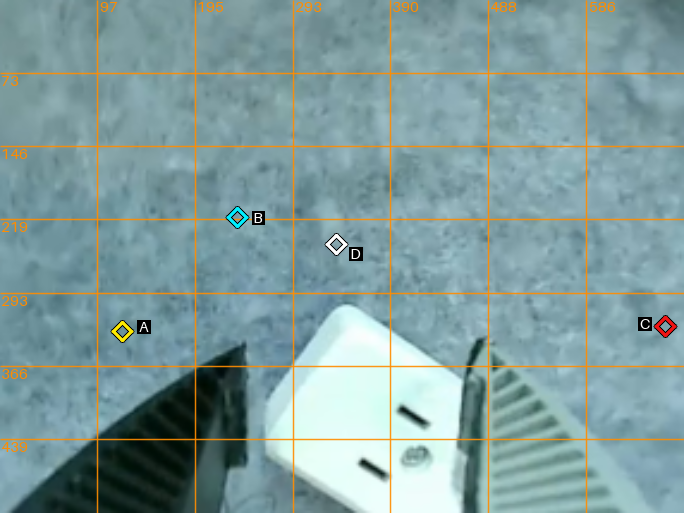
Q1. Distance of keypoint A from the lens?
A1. Looks like 0.154 m.

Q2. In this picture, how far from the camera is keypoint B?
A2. Somewhere near 0.153 m.

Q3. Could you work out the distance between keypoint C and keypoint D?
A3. That's roughly 0.066 m.

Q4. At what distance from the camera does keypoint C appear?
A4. The depth is 0.151 m.

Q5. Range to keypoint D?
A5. I'd say 0.153 m.

